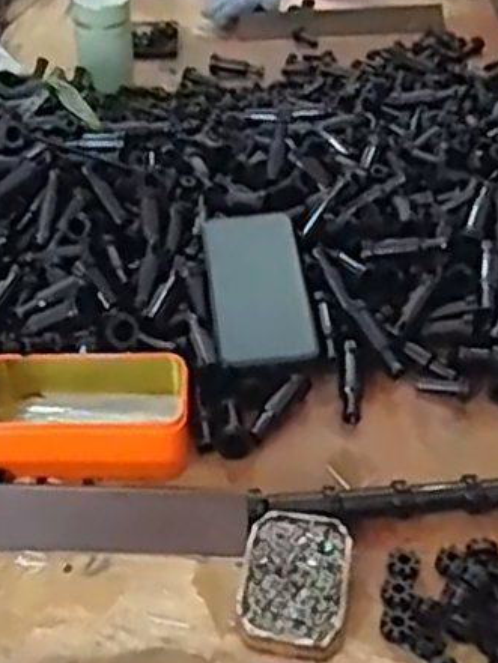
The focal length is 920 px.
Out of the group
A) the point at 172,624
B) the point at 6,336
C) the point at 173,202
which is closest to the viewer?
the point at 172,624

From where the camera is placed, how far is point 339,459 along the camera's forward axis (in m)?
0.64

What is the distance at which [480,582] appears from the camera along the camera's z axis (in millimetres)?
531

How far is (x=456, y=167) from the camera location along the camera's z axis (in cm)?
78.1

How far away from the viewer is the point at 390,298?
2.373 feet

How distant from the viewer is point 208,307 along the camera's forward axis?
70.7 centimetres

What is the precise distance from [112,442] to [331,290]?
223mm

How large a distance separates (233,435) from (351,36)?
0.70 m

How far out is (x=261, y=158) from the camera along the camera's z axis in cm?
85.1

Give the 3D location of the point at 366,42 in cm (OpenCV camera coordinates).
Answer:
(14.3, -35.7, 114.6)

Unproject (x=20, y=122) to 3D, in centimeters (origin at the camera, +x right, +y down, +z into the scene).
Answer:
(-21.4, -19.5, 84.2)

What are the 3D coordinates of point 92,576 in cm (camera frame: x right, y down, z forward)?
(-9.7, 15.0, 56.0)

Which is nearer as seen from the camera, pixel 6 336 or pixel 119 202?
pixel 6 336

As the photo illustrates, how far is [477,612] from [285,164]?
42.1 centimetres

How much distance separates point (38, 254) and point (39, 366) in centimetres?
14.7

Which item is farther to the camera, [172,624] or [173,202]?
[173,202]

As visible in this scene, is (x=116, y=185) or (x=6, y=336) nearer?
(x=6, y=336)

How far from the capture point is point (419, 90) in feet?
3.15

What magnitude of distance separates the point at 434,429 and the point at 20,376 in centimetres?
29.5

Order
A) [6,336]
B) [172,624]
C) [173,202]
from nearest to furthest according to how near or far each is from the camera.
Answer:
[172,624] → [6,336] → [173,202]

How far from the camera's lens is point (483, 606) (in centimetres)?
52.2

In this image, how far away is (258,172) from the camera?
81.5 centimetres

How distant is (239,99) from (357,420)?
19.31 inches
